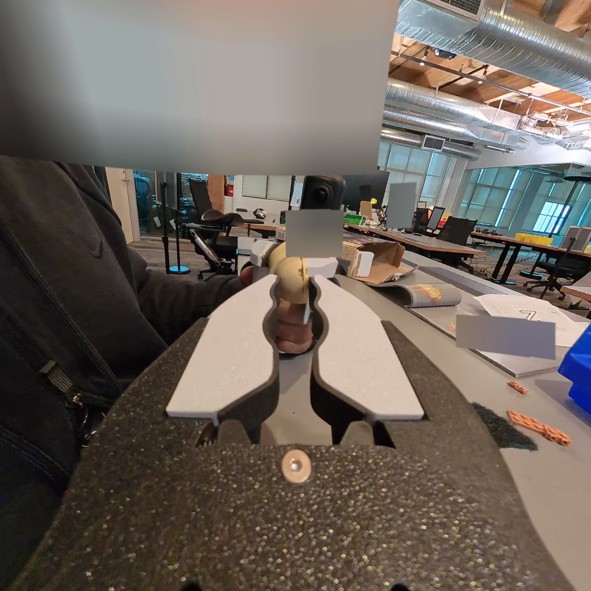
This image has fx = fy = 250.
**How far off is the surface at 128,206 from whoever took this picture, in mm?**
~3618mm

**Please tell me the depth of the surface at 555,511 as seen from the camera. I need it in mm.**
~167mm

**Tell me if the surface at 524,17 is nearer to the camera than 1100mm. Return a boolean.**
false

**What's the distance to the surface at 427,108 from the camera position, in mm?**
~4663mm

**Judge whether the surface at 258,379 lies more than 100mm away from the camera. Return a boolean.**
false

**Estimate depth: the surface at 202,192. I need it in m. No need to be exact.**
~2.38m

